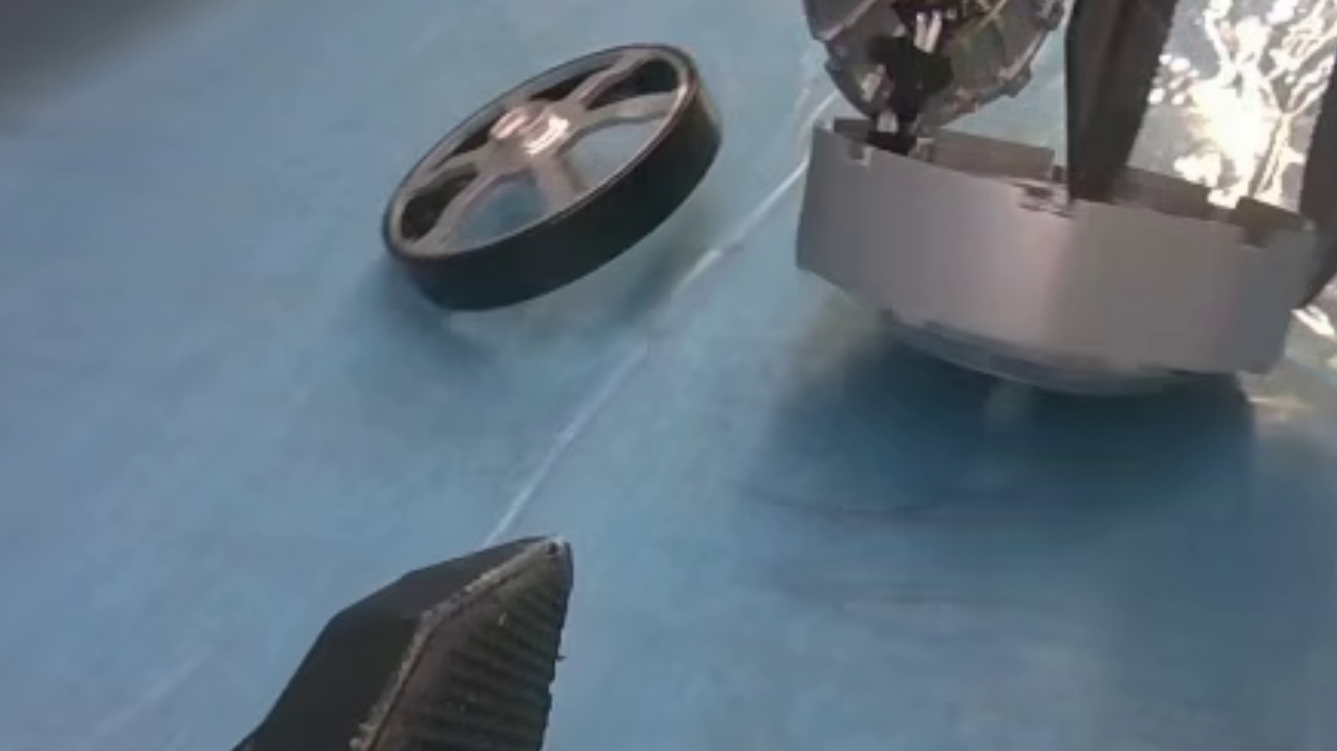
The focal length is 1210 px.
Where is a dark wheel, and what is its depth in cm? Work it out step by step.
Location: (574, 163)
Edge pixels: (403, 263), (706, 95)
Span in pixels = sqrt((706 - 403)^2 + (263 - 95)^2) = 346 px
Real span: about 7.9 cm
Distance from the camera = focal length * real span / span in pixels = 1210 * 7.9 / 346 = 27.6 cm
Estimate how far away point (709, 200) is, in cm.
31.4
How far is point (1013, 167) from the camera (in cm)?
23.8
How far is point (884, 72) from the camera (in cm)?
20.8
